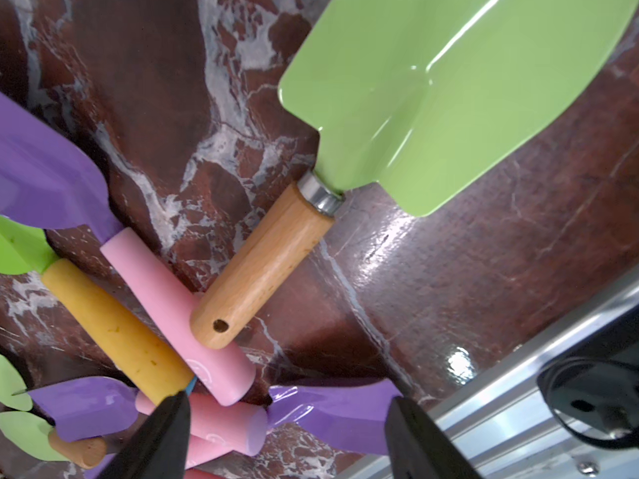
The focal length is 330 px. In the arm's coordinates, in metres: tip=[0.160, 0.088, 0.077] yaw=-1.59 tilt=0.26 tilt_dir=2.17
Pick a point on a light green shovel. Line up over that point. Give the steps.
Light green shovel: pixel (465, 65)
Where the gripper would land: (322, 242)
Gap right in the picture ≈ 0.040 m
Gap up in the picture ≈ 0.074 m
Picture right, in the arm's axes = (cos(yaw), sin(yaw)) = (cos(-1.59), sin(-1.59)) = (-0.019, -1.000)
Picture up, in the arm's axes = (-sin(yaw), cos(yaw)) = (1.000, -0.019)
Move = gap right × picture right + gap up × picture up = 0.040 × (-0.019, -1.000) + 0.074 × (1.000, -0.019) = (0.073, -0.041) m
Target = tip + move = (0.160, 0.088) + (0.073, -0.041) = (0.233, 0.047) m
Distance to move = √(0.073² + (-0.041)²) = 0.084 m
Lined up already (within 0.02 m)? 0.084 ≥ 0.02, so no
